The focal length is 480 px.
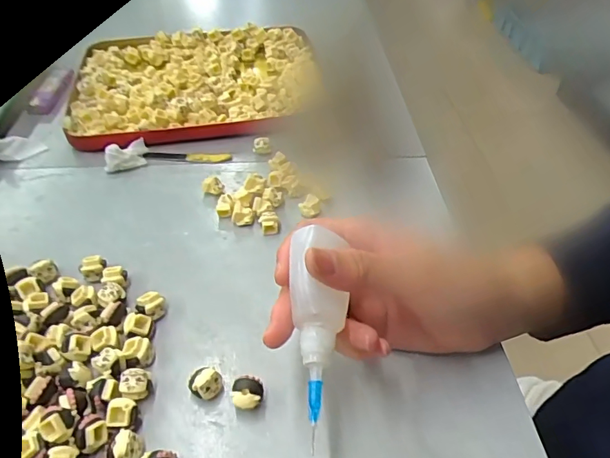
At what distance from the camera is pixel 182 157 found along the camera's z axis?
417 millimetres

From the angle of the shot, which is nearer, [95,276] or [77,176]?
[95,276]

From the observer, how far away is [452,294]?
0.791 ft

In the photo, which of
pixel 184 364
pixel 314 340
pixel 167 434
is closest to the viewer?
pixel 314 340

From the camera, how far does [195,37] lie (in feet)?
1.813

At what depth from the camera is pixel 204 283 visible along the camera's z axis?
1.043 feet

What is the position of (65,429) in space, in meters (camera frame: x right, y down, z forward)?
(-0.113, 0.095, 0.229)

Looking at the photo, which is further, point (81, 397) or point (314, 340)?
point (81, 397)

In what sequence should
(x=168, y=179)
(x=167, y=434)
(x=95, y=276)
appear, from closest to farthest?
(x=167, y=434)
(x=95, y=276)
(x=168, y=179)

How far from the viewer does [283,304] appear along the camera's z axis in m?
0.236

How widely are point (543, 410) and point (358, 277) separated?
0.263 meters

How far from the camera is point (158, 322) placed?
0.962ft

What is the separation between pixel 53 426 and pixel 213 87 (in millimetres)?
353

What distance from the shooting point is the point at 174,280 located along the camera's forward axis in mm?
316

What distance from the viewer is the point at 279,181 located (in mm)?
379

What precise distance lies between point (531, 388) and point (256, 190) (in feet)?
1.052

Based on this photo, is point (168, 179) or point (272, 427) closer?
point (272, 427)

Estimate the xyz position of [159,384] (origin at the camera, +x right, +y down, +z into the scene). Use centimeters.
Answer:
(-7.9, 8.5, 26.5)

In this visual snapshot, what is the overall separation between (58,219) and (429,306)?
10.92 inches

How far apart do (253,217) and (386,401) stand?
15.9cm

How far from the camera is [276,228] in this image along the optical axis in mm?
348

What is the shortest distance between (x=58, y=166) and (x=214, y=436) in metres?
0.278

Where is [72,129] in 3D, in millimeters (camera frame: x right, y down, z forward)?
(-200, -85, 417)
